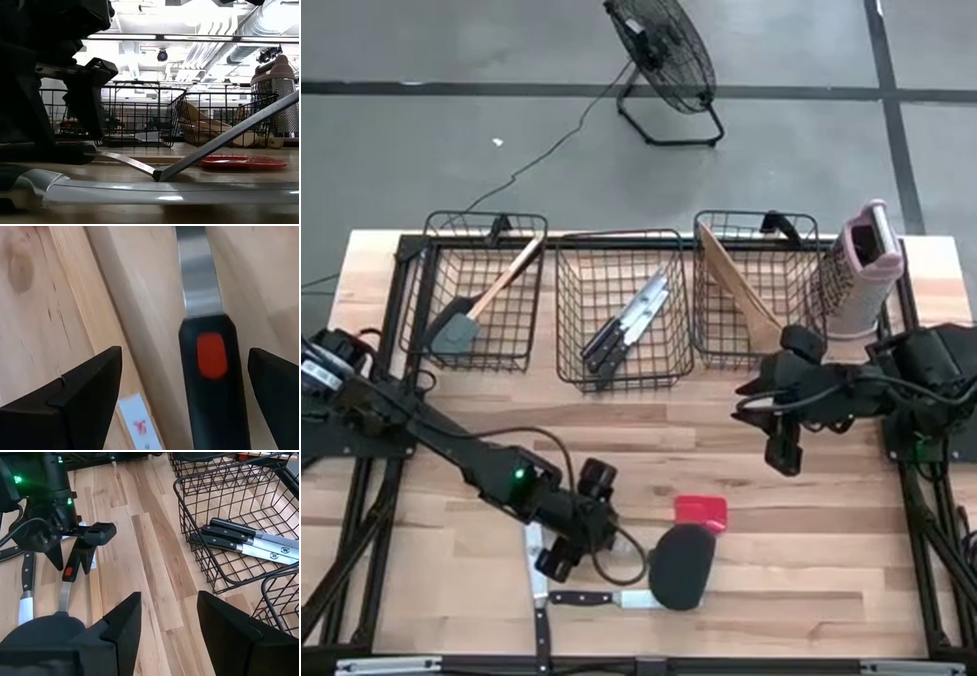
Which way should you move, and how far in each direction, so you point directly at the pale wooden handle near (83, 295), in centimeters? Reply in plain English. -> To face the pale wooden handle near (83, 295) head-on, the hand should translate 5.5 cm to the left and 2.1 cm up.
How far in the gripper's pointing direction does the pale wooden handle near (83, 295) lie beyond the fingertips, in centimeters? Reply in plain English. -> Counting only the direction the gripper points, the pale wooden handle near (83, 295) is ahead of the jaw tips by 3.7 cm.
